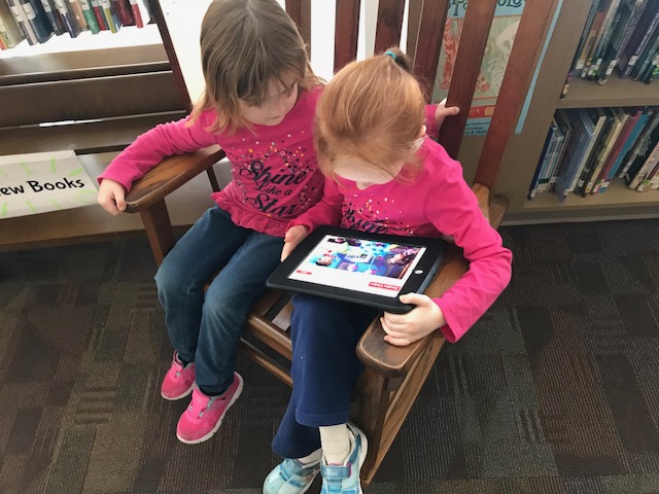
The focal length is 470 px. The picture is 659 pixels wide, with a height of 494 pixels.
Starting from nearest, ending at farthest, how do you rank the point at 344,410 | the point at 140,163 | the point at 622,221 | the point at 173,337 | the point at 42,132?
the point at 344,410 < the point at 140,163 < the point at 173,337 < the point at 42,132 < the point at 622,221

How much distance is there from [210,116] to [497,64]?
641mm

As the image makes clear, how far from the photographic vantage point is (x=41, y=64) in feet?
4.00

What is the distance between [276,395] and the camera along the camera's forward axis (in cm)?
117

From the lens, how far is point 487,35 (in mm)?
777

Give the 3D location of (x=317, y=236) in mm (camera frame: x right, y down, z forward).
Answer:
(-20, -18, 811)

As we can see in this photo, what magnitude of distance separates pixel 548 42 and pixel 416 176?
546 mm

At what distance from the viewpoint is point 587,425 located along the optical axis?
3.58 feet

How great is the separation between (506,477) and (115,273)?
1.21m

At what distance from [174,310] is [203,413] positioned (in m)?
0.28

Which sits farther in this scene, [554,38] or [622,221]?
[622,221]

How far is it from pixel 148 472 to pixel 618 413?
1.09 m

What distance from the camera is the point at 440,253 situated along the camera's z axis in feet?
2.35

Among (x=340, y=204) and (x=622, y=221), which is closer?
(x=340, y=204)

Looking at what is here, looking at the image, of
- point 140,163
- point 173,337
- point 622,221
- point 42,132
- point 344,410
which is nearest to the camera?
point 344,410

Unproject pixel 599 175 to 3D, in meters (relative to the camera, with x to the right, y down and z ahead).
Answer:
(0.79, -0.21, 1.39)

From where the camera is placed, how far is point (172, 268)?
0.94m

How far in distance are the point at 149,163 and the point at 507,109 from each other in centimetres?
65

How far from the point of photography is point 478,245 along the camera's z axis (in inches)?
27.9

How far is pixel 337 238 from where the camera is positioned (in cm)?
79

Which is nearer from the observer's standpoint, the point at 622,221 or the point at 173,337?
the point at 173,337

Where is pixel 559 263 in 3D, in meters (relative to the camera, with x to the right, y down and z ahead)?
(0.68, 0.05, 1.41)

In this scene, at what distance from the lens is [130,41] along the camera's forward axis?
1244 millimetres
